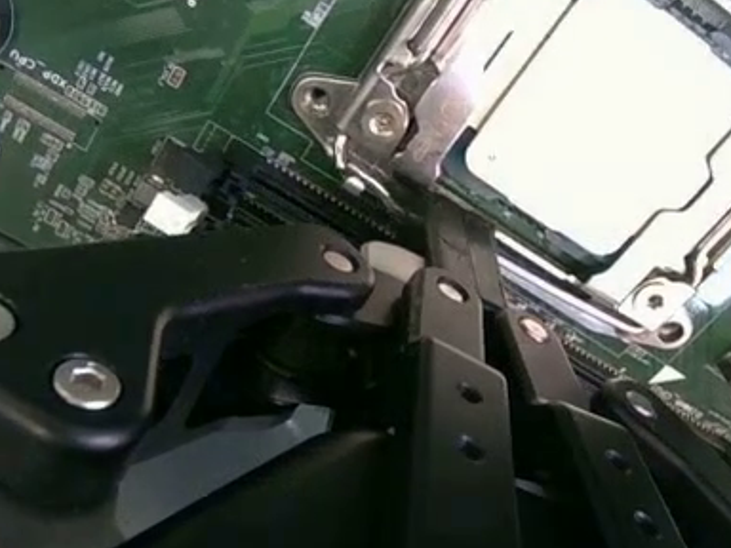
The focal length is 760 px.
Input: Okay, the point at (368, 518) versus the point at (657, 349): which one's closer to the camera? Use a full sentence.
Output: Of the point at (368, 518) and the point at (657, 349), the camera is closer to the point at (368, 518).
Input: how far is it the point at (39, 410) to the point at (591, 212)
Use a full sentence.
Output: A straight line from the point at (39, 410) to the point at (591, 212) would be 11.4cm long.
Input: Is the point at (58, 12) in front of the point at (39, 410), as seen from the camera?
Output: No
